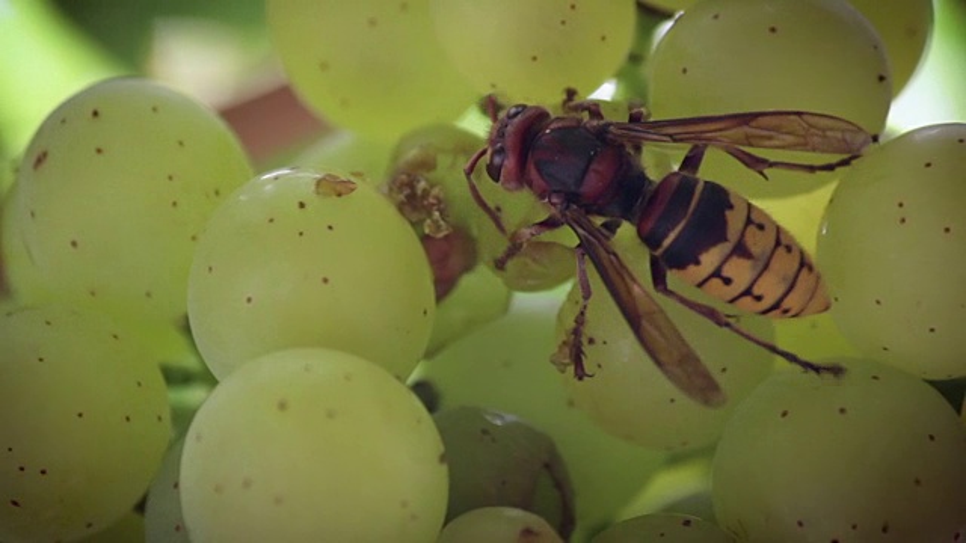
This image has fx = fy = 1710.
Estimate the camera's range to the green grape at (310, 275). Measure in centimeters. 11 centimeters
